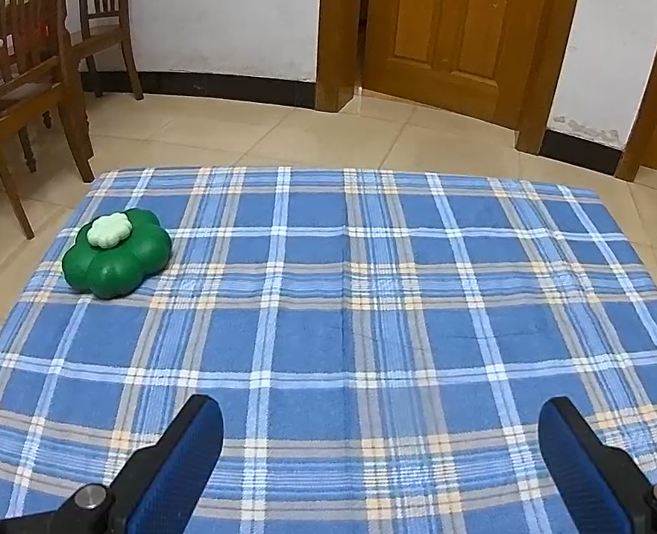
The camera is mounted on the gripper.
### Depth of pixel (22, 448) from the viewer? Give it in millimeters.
234

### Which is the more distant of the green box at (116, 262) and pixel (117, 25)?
pixel (117, 25)

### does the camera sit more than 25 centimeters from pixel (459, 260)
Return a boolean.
True

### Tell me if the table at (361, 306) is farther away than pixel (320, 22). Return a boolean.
False

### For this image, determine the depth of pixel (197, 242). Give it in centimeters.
38.7

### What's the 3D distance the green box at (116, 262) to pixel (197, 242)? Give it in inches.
3.1

